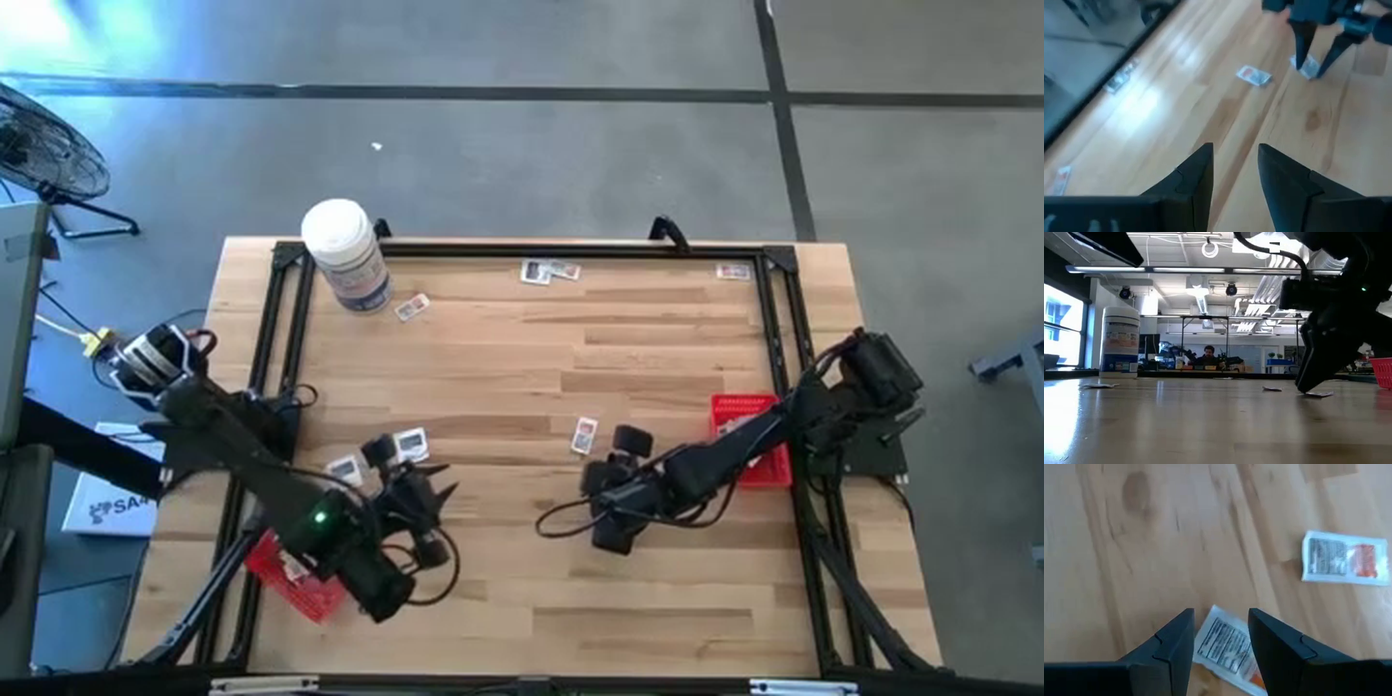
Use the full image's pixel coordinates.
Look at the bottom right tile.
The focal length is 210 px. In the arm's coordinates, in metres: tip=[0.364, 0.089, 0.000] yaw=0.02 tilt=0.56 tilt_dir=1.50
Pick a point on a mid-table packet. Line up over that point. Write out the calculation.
Mid-table packet: pixel (1228, 648)
Where the gripper would land: (1221, 616)
Error right in the image ≈ 0.004 m
Error up in the image ≈ -0.017 m
Image right, in the arm's axes = (cos(yaw), sin(yaw)) = (cos(0.02), sin(0.02)) = (1.000, 0.020)
Image up, in the arm's axes = (-sin(yaw), cos(yaw)) = (-0.020, 1.000)
Move = error right · image right + error up · image up = 0.004 · (1.000, 0.020) + (-0.017) · (-0.020, 1.000) = (0.004, -0.017) m
Goal = tip + move = (0.364, 0.089) + (0.004, -0.017) = (0.368, 0.072) m
Length of the move = √(0.004² + (-0.017)²) = 0.017 m
Lined up to begin with (within 0.02 m)? 0.017 < 0.02, so yes
